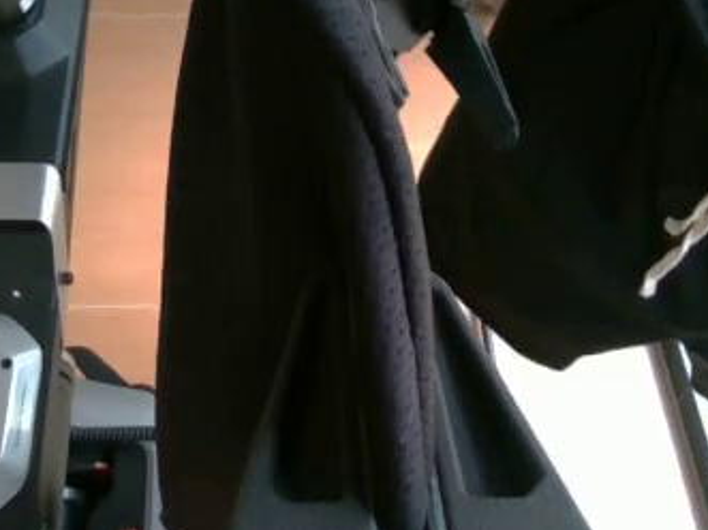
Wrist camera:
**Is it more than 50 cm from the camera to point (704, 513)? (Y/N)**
Y

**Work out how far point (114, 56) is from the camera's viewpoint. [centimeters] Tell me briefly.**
Point (114, 56) appears at a camera distance of 168.3 cm.

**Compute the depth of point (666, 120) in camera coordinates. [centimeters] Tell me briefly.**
Point (666, 120) sits 47.8 cm from the camera.

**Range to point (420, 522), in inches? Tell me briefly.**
From the viewpoint of this photo, point (420, 522) is 3.3 in away.

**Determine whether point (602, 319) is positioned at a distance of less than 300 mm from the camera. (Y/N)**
N

